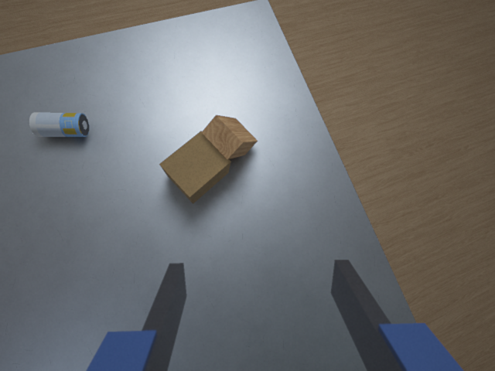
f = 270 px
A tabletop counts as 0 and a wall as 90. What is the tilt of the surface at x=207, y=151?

approximately 0 deg

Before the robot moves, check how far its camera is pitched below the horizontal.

approximately 76 deg

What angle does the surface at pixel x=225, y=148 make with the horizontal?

approximately 33 deg

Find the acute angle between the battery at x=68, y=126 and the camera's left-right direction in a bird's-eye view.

approximately 3 deg

